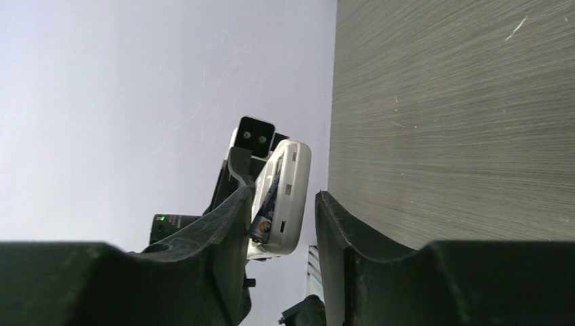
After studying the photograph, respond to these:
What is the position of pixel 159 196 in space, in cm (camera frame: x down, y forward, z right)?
(7.5, 67.5, -30.1)

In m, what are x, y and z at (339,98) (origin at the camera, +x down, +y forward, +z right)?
(-0.148, 0.657, 0.112)

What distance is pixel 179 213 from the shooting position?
68.8 centimetres

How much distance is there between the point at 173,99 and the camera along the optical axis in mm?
675

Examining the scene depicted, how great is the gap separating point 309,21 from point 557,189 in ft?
2.183

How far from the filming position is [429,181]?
1.276 feet

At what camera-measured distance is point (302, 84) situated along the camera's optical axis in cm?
75.7

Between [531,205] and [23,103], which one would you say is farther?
[23,103]

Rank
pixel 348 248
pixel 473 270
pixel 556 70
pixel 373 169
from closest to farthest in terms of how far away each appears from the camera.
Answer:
pixel 473 270
pixel 348 248
pixel 556 70
pixel 373 169

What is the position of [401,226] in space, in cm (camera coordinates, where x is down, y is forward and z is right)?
(9.4, 43.9, 16.9)

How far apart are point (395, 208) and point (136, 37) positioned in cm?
64.5

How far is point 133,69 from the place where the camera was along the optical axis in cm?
64.9

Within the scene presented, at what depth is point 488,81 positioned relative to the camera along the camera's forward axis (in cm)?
31.3

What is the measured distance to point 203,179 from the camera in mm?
700

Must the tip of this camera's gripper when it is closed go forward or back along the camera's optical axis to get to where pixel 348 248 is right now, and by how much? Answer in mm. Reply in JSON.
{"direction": "back", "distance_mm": 74}

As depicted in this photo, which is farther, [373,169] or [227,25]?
[227,25]

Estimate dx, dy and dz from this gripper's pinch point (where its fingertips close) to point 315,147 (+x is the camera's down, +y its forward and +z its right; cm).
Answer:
(-6.0, 62.4, 7.3)

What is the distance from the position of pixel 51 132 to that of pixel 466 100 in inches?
29.95

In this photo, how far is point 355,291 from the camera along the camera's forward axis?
2.41 inches

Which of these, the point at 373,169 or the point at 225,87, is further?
the point at 225,87

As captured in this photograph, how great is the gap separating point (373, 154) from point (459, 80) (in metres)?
0.196

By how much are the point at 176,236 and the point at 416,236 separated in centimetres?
39.3

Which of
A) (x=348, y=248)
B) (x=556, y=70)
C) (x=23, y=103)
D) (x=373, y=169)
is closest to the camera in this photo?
(x=348, y=248)

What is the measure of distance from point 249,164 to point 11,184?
2.017 ft

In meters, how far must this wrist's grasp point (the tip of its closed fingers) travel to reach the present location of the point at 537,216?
0.255

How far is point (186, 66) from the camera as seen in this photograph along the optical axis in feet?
2.229

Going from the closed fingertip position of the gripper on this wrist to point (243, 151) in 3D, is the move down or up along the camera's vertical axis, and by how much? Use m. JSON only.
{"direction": "up", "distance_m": 0.029}
